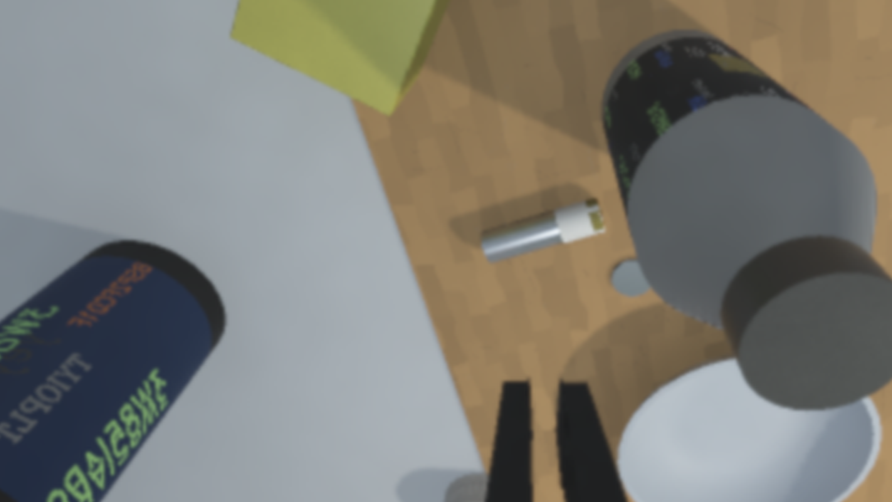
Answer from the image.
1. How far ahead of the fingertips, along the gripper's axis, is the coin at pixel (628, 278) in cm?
12.8 cm
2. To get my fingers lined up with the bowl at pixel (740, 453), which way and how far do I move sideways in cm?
right 11.3 cm
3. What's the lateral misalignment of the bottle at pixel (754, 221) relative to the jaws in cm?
right 4.0 cm
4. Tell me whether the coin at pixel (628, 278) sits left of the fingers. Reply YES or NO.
NO
